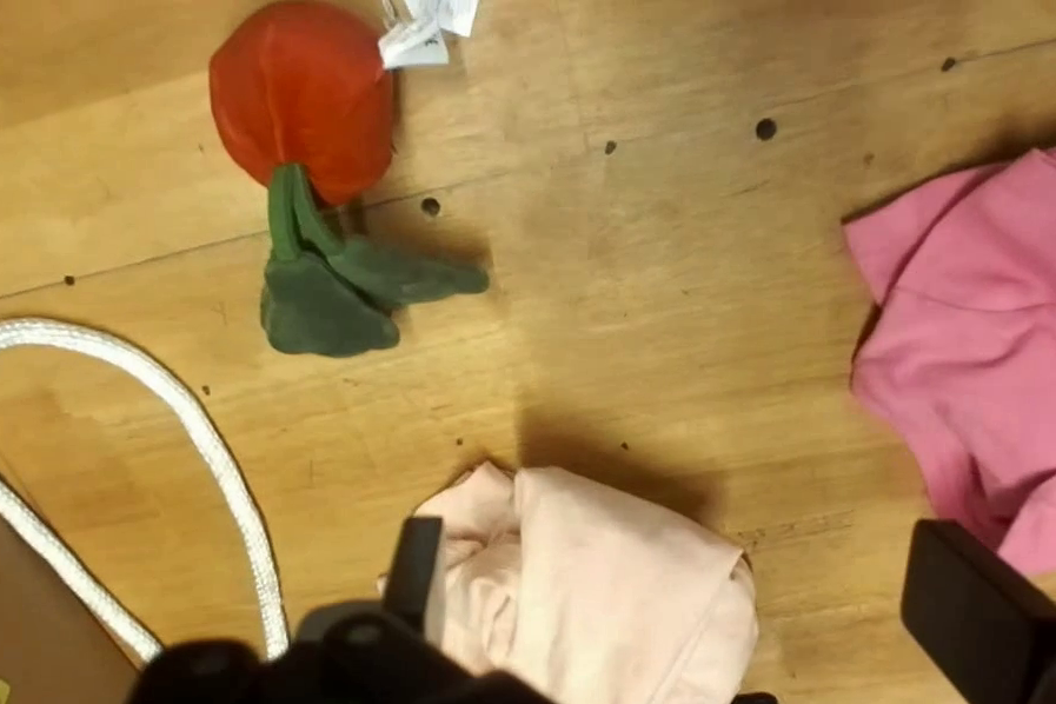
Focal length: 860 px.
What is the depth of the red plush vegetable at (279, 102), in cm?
33.7
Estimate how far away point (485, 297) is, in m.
0.443
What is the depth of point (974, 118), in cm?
38.1
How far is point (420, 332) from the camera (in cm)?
45.6
